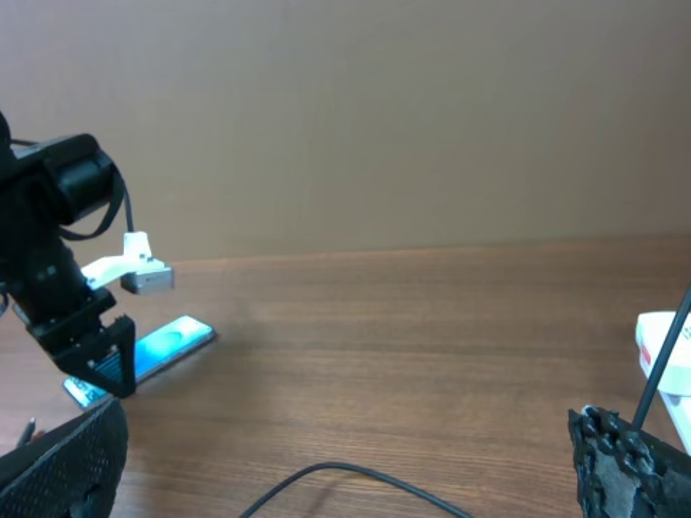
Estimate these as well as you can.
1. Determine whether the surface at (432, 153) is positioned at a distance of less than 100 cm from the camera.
Yes
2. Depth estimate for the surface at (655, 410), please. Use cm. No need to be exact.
That's 32 cm.
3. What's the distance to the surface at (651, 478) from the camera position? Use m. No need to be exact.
About 0.07 m from the camera.
